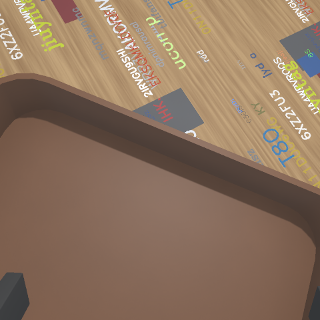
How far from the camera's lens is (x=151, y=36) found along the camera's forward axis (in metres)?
0.297

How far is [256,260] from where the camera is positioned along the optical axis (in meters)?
0.237

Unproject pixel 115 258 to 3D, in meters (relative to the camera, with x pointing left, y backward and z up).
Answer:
(0.032, -0.230, -0.072)

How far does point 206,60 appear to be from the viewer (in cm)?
29.4

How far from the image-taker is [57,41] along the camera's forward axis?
286mm

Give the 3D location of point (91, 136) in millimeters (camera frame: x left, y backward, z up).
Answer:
(56, -258, 19)

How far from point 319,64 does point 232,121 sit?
0.113m

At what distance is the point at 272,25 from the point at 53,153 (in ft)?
0.798

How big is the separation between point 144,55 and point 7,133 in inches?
5.27

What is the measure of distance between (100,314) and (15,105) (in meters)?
0.165

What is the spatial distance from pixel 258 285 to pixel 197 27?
237 mm

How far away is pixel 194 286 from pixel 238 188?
0.083 metres

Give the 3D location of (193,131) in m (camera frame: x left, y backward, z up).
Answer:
(-0.029, -0.270, 0.025)

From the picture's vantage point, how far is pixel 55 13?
0.296 m

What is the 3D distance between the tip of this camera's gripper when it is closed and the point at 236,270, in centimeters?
13.5

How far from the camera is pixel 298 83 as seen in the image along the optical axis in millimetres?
294

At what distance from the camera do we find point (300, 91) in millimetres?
291

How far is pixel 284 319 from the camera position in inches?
8.88

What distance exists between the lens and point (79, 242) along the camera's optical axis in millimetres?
231
